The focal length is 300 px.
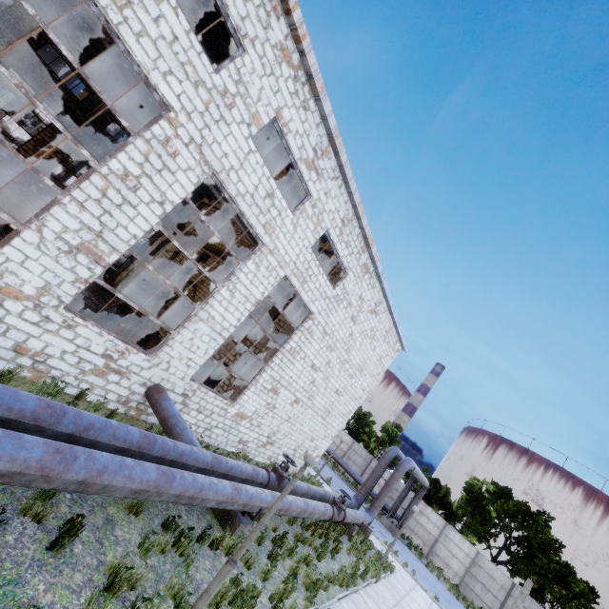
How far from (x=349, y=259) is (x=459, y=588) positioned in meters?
31.6

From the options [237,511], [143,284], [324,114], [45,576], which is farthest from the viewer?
[143,284]

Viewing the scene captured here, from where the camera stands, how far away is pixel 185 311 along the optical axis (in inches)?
723

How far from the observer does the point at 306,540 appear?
11.3 meters

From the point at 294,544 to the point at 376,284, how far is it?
11714mm

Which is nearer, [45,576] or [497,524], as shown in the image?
[45,576]

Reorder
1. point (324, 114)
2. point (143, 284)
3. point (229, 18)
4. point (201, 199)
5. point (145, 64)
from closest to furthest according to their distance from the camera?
point (145, 64) → point (229, 18) → point (324, 114) → point (143, 284) → point (201, 199)

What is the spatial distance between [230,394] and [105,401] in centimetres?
549

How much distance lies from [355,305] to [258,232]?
24.5 ft

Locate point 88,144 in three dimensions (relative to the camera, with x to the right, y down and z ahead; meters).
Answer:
(-14.44, -10.70, 20.31)

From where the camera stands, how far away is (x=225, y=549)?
7328 millimetres

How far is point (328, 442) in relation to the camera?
66.4ft

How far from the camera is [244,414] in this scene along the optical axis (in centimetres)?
1328

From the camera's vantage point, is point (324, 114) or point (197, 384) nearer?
point (324, 114)

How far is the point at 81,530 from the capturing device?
5070 mm

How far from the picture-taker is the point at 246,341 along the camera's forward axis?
614 inches

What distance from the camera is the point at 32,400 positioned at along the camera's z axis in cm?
471

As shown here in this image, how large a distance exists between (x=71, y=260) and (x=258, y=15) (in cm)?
749

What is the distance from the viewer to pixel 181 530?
6.54m

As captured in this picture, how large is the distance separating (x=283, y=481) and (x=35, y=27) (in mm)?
26455

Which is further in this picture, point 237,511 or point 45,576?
point 237,511

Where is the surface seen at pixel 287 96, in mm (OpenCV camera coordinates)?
(-487, -6087, 8914)

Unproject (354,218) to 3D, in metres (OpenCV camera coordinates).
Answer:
(2.14, -3.68, 13.02)
